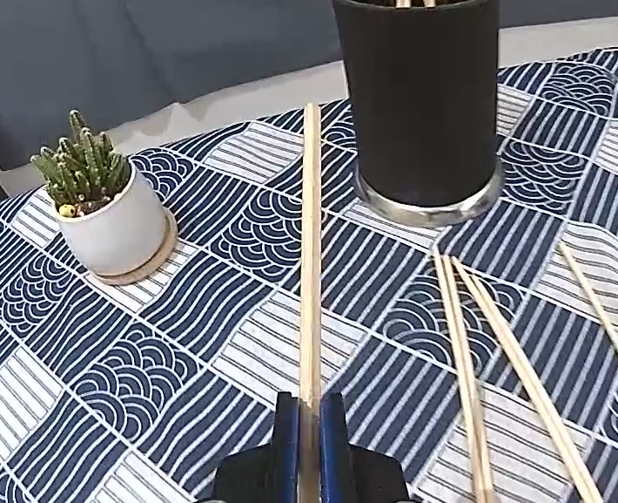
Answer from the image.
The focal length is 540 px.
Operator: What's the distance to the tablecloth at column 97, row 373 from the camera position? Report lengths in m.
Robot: 0.345 m
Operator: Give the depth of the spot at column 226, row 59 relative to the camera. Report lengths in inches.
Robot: 20.7 in
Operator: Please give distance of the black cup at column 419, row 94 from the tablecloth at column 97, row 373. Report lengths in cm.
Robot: 28.0 cm
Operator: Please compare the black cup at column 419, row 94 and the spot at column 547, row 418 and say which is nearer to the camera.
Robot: the spot at column 547, row 418
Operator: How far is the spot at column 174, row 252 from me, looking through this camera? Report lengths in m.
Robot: 0.410 m
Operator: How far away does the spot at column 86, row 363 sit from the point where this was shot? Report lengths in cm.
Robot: 35.2 cm
